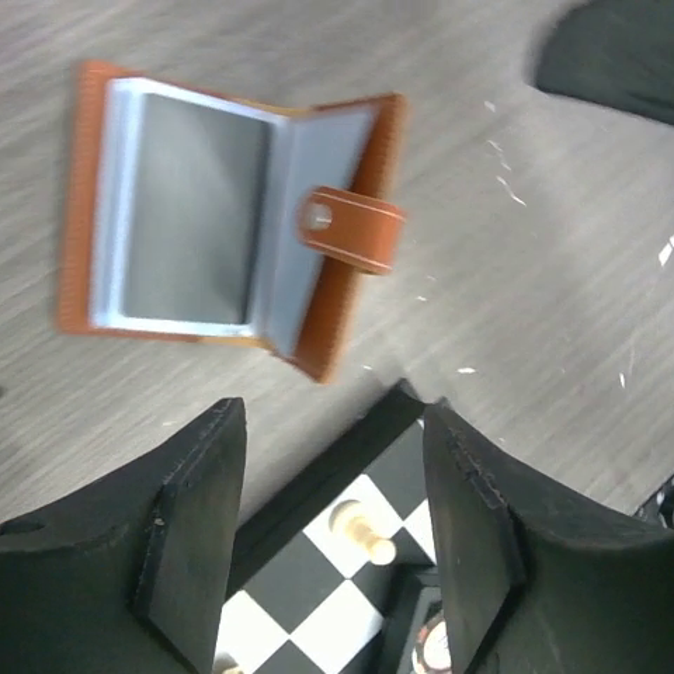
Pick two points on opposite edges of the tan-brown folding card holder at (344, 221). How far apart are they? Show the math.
True size ~ 10.3 cm
Opposite edges: (220, 341), (246, 101)
Size in pixels = sqrt((246 - 220)**2 + (341 - 101)**2) = 241 px
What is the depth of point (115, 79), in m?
0.232
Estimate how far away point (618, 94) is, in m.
0.140
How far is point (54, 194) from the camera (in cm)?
23.1
